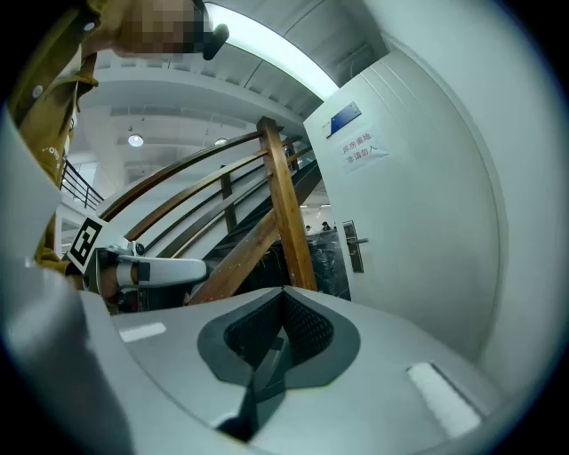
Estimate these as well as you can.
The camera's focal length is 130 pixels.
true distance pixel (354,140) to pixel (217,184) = 2193 millimeters.
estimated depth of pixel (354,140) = 681 millimeters.
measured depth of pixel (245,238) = 945 millimeters.
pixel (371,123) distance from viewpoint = 576 millimeters.
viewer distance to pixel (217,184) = 2157 millimeters.
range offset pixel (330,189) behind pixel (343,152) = 132 millimeters.
